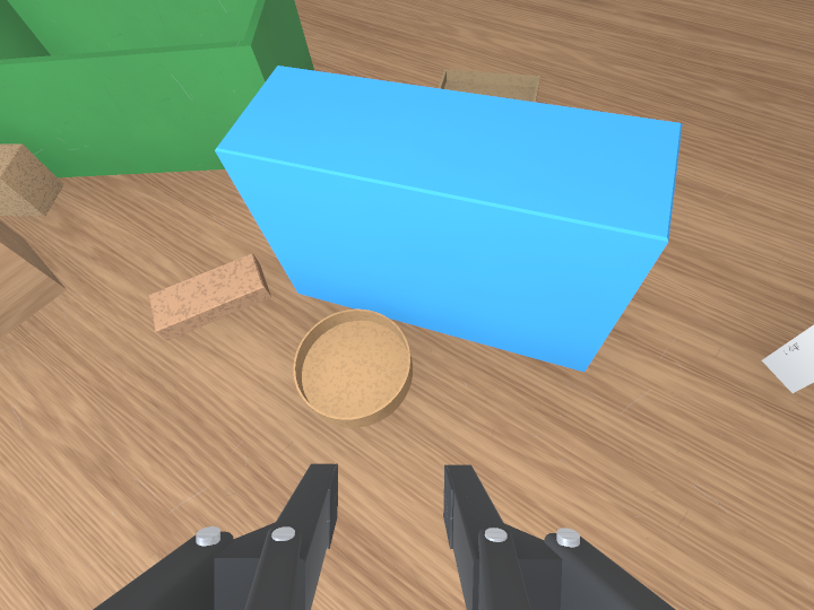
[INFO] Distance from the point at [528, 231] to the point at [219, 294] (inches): 7
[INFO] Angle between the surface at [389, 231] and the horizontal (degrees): 90
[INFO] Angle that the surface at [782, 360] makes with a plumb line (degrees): 0
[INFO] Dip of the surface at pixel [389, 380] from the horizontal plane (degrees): 0
